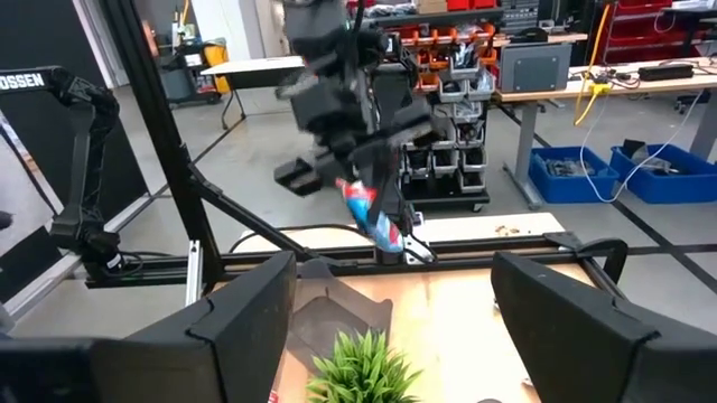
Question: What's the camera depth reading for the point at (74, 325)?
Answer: Approx. 1.87 meters.

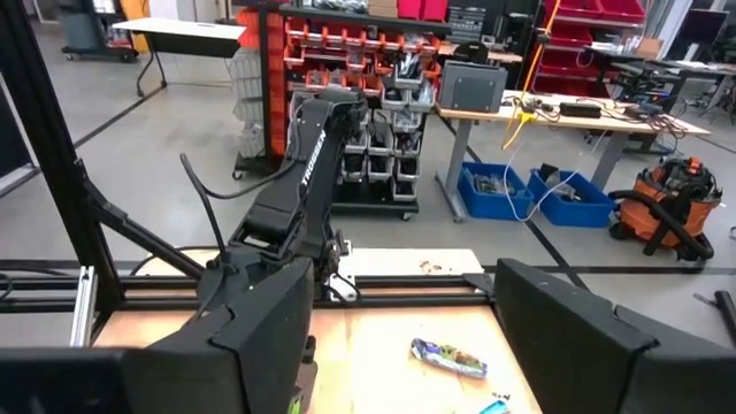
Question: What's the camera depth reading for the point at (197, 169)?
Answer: Approx. 2.87 meters.

